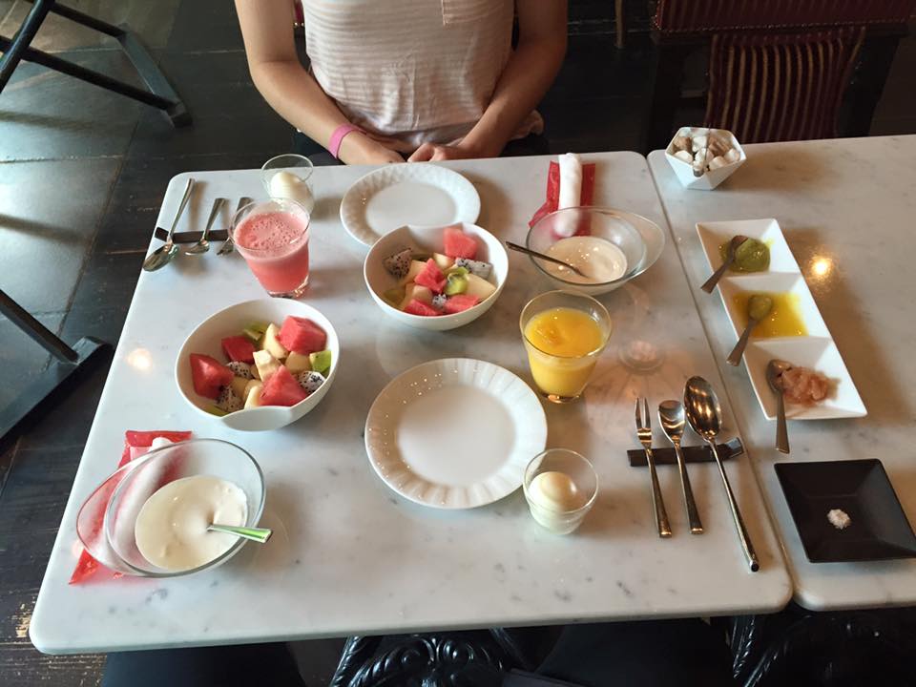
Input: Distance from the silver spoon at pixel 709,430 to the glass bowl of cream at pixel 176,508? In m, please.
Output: 0.501 m
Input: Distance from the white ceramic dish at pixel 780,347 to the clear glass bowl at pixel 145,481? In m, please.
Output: 0.633 m
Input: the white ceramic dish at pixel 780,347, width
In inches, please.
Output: 3.4 in
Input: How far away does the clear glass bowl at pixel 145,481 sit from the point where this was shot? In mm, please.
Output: 863 mm
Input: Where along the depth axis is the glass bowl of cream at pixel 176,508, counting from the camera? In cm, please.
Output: 85.3 cm
